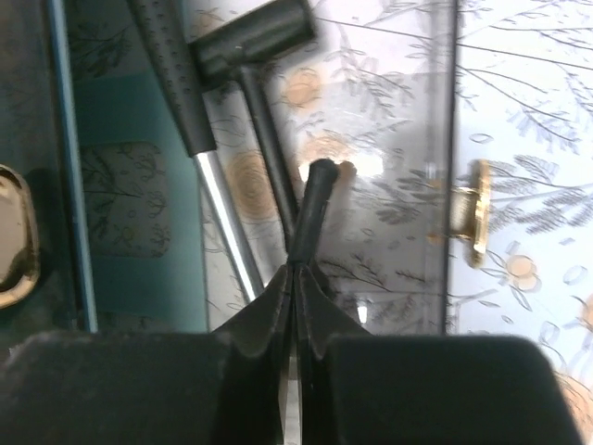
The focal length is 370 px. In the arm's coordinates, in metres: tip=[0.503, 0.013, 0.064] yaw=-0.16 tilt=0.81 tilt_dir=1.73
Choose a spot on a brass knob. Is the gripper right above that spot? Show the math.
Brass knob: at (19, 236)
Going straight down, the gripper lands at: (323, 252)
Error right in the picture: about -0.057 m
Error up in the picture: about 0.022 m
Picture right, in the arm's axes = (cos(yaw), sin(yaw)) = (cos(-0.16), sin(-0.16)) = (0.987, -0.159)
Picture up, in the arm's axes = (-sin(yaw), cos(yaw)) = (0.159, 0.987)
Move = error right * picture right + error up * picture up = -0.057 * (0.987, -0.159) + 0.022 * (0.159, 0.987) = (-0.053, 0.031) m
New position = tip + move = (0.503, 0.013) + (-0.053, 0.031) = (0.450, 0.044) m
Distance to move = sqrt((-0.053)^2 + 0.031^2) = 0.061 m
Lined up (within 0.02 m)? 0.061 >= 0.02, so no
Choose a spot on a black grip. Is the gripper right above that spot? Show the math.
Black grip: at (155, 16)
Going straight down, the gripper lands at: (323, 252)
Error right in the picture: about -0.060 m
Error up in the picture: about 0.108 m
Picture right, in the arm's axes = (cos(yaw), sin(yaw)) = (cos(-0.16), sin(-0.16)) = (0.987, -0.159)
Picture up, in the arm's axes = (-sin(yaw), cos(yaw)) = (0.159, 0.987)
Move = error right * picture right + error up * picture up = -0.060 * (0.987, -0.159) + 0.108 * (0.159, 0.987) = (-0.042, 0.116) m
New position = tip + move = (0.503, 0.013) + (-0.042, 0.116) = (0.461, 0.129) m
Distance to move = sqrt((-0.042)^2 + 0.116^2) = 0.123 m
Lined up (within 0.02 m)? 0.123 >= 0.02, so no
